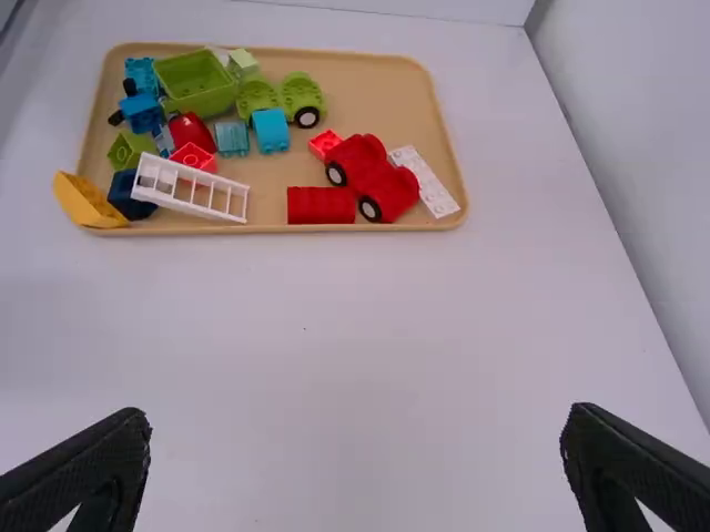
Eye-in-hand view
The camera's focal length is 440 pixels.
**camera to the yellow block seen at (90, 202) distance pls
In millimetres, please. Reply in plain English.**
Close to 355 mm.

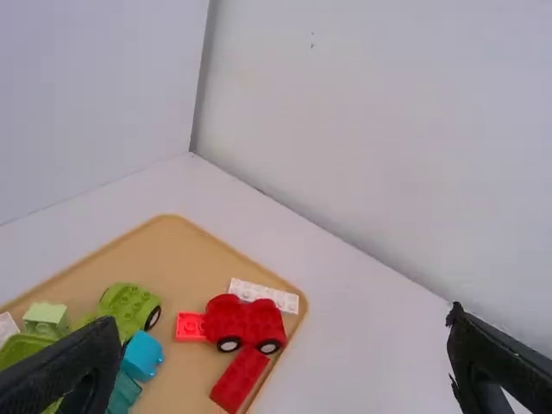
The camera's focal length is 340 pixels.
**camera to the white brick seen at (264, 293) distance pls
In millimetres, please. Reply in plain English.**
Close to 453 mm.

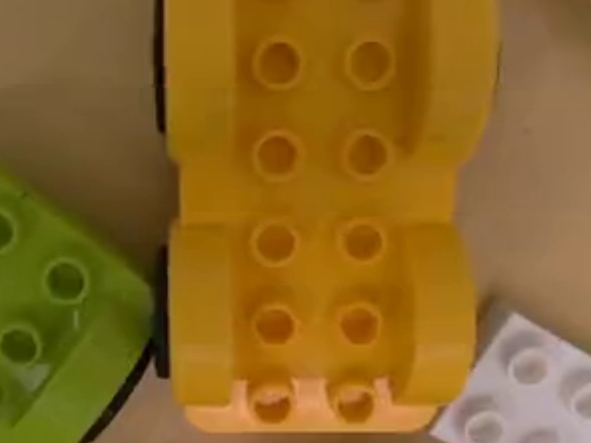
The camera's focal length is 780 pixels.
**camera to the yellow car seen at (324, 176) distance pls
In millimetres, please. Reply in plain English.**
Close to 145 mm.

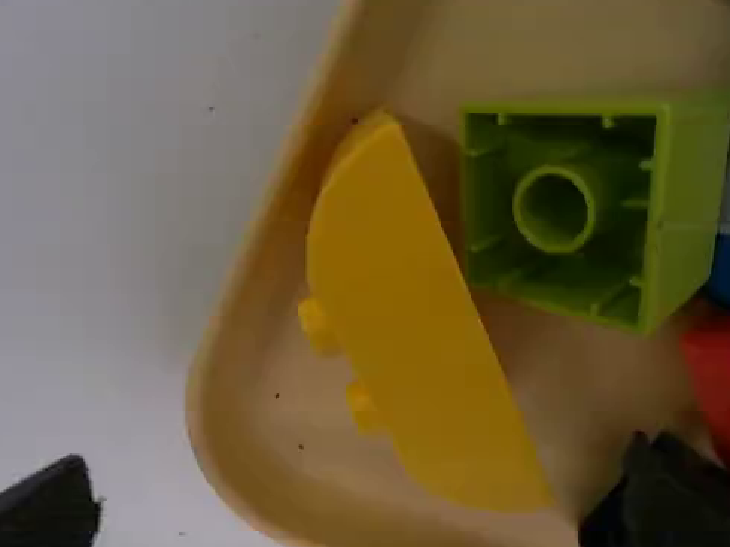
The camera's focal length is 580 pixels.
**camera to the yellow block seen at (420, 328) distance pls
In millimetres, please. Reply in plain English.**
Close to 86 mm.

